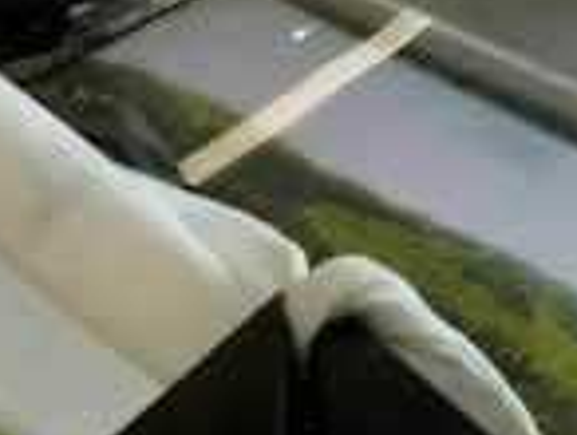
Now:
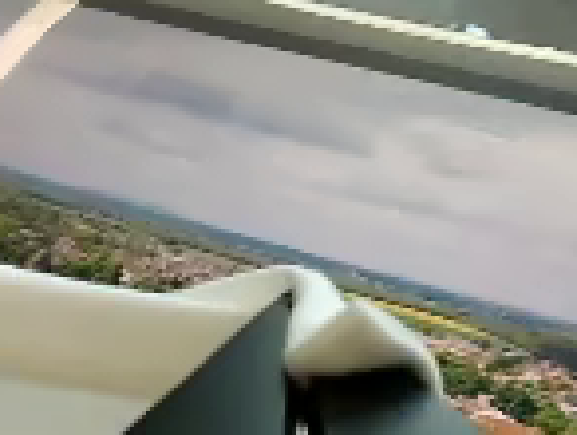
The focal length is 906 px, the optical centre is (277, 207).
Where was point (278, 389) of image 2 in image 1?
on the gripper
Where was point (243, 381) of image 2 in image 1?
on the gripper
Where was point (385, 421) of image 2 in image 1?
on the gripper
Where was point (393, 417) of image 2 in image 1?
on the gripper
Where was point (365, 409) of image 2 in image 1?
on the gripper
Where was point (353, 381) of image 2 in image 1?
on the gripper
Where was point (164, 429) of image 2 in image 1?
on the gripper
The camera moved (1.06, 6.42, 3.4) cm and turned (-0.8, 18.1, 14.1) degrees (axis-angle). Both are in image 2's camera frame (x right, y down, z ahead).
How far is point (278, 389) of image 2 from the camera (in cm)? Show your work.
Same point in image 1: it moves with the camera, so can't triangulate
Depth by eye ≈ 12.8 cm
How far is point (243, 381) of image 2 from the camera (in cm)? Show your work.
Same point in image 1: it moves with the camera, so can't triangulate
Depth by eye ≈ 12.6 cm
